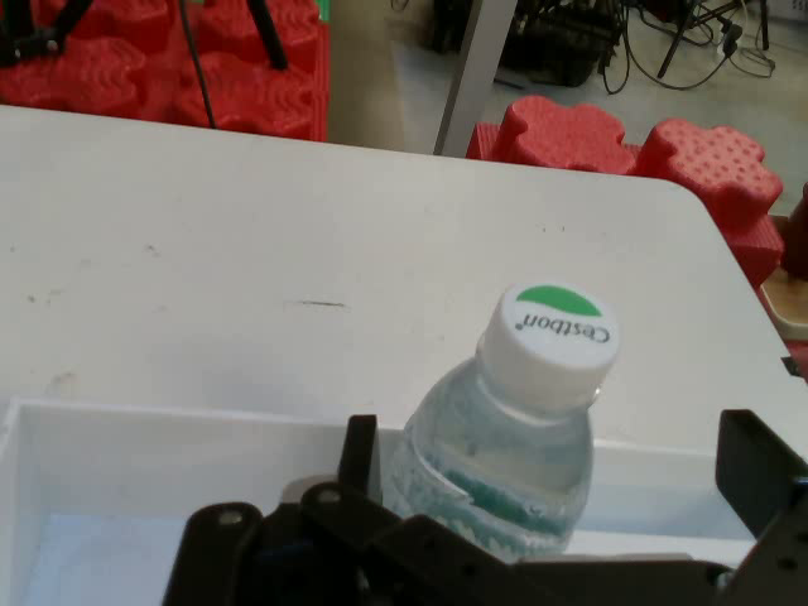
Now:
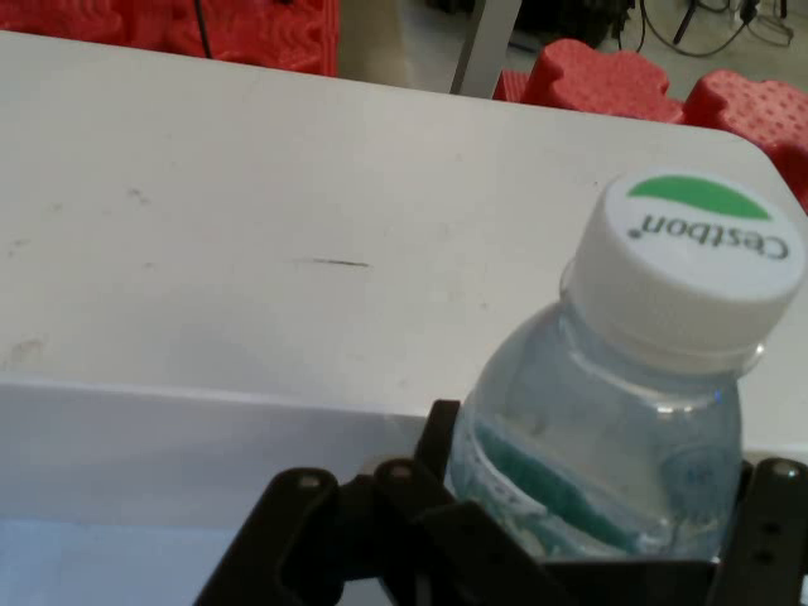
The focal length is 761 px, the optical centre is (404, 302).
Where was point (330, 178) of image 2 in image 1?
[314, 231]
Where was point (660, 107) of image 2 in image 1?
[615, 156]
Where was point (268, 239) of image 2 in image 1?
[261, 285]
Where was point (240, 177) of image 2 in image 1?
[238, 232]
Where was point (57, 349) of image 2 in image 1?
[89, 380]
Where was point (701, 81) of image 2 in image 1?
[654, 130]
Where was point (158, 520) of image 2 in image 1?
[172, 515]
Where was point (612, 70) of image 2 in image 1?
[573, 122]
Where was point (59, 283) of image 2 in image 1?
[90, 326]
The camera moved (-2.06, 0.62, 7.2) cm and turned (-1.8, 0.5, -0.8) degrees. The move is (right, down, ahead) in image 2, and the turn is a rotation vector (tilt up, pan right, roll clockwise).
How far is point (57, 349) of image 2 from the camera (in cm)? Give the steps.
Match in image 1: (89, 380)
Lens distortion: small
Without the rotation = (89, 380) rotated by (1.8, -0.5, 0.8) degrees = (81, 352)
Shift in x = 81 - 57 = 24 px
Pixels from centre = 81 - 404 = -323 px
Depth = (focal length * move right - pixels from centre * move ahead) / shift = (761 * (-2.06) - (-323) * 7.2) / 24 = (-1567.66 - (-2325.6)) / 24 = 757.94 / 24 = 31.6 cm
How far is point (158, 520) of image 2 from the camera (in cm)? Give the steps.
Match in image 1: (172, 515)
Lens distortion: small
Without the rotation = (172, 515) rotated by (1.8, -0.5, 0.8) degrees = (164, 487)
Shift in y = 487 - 520 = -33 px
Pixels from centre = 487 - 302 = 185 px
Depth = (focal length * move down - pixels from centre * move ahead) / shift = (761 * 0.62 - 185 * 7.2) / (-33) = (471.82 - 1332) / (-33) = -860.18 / (-33) = 26.1 cm
